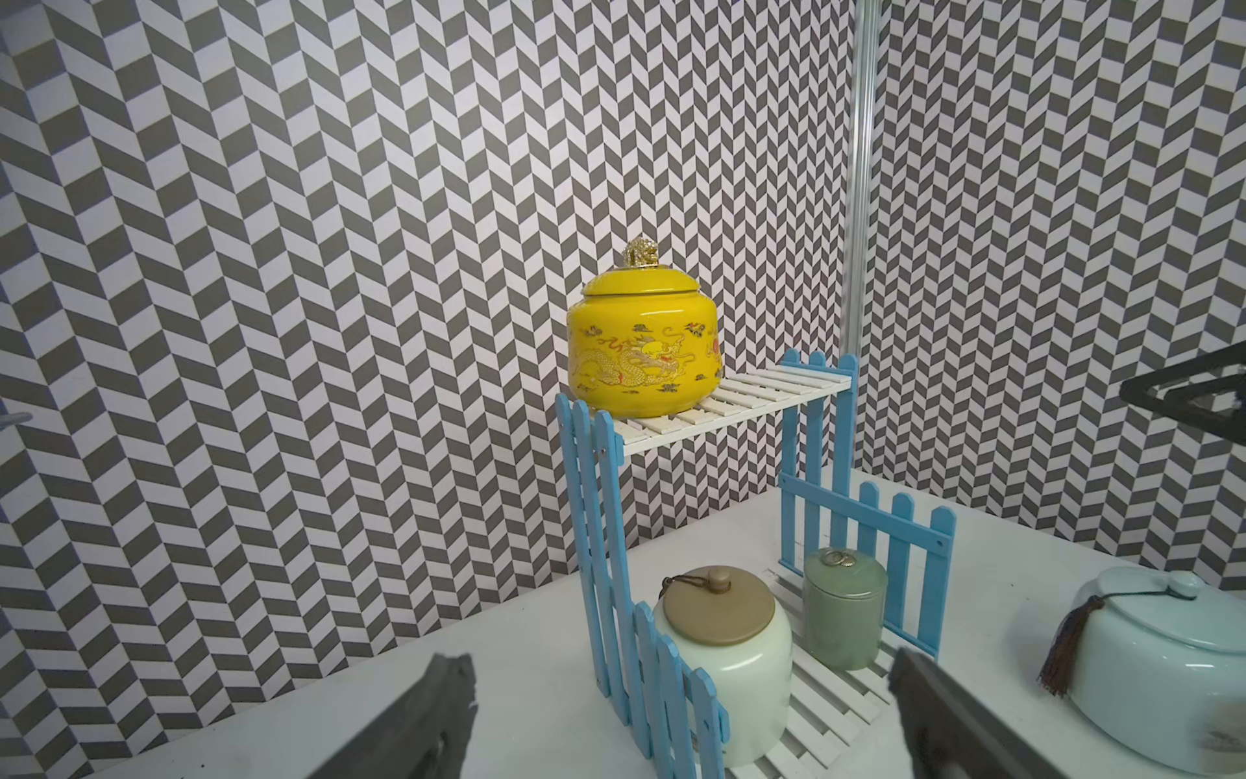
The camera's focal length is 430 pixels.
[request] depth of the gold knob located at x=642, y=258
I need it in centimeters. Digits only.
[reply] 35
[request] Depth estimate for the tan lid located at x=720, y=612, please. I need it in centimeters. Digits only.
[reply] 38
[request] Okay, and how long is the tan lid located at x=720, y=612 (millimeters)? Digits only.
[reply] 98
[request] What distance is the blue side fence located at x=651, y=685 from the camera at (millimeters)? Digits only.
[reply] 334
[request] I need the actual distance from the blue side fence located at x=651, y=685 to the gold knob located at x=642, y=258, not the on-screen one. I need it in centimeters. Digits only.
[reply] 31
